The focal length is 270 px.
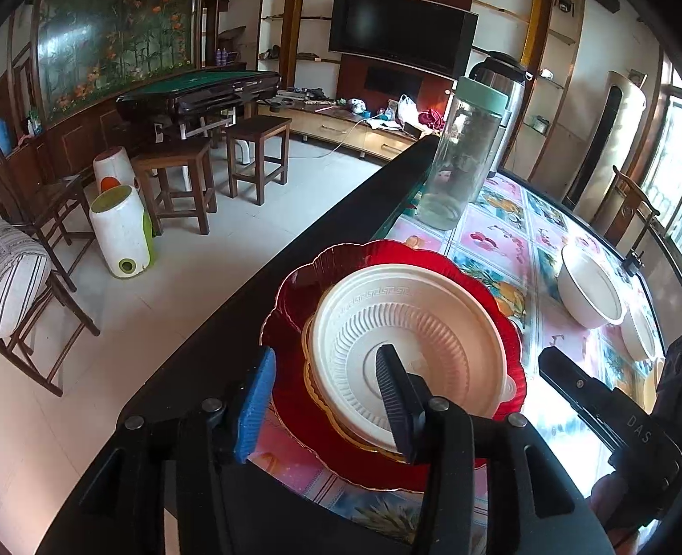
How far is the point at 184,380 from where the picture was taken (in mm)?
174

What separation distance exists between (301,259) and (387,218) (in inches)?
5.13

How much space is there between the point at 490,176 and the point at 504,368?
561 mm

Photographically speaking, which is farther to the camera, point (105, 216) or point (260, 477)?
point (105, 216)

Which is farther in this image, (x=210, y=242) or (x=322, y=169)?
(x=322, y=169)

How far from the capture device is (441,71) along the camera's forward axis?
1.682 m

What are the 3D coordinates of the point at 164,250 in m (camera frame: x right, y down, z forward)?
(-0.913, -0.143, 1.215)

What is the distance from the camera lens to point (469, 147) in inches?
10.77

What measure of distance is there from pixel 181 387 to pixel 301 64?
10.066 feet

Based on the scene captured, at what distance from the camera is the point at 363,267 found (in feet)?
0.790

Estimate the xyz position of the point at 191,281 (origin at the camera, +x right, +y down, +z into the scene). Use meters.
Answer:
(-0.680, 0.017, 1.119)

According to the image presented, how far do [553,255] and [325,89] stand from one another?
274.1 centimetres

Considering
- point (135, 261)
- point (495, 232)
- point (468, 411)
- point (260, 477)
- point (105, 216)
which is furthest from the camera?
point (135, 261)

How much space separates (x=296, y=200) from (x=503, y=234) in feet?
4.638

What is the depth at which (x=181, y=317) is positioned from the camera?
3.259 ft

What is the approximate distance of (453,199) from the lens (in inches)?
13.04

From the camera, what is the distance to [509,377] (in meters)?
0.166

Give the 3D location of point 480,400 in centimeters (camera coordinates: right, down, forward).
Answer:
(9.9, 8.6, 16.2)

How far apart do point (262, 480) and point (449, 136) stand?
1.240ft

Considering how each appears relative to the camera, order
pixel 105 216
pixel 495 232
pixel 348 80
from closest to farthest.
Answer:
pixel 495 232 < pixel 105 216 < pixel 348 80

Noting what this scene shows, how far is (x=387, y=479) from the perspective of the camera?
118 millimetres

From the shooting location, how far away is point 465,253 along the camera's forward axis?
338 millimetres

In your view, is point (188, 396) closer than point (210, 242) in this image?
Yes
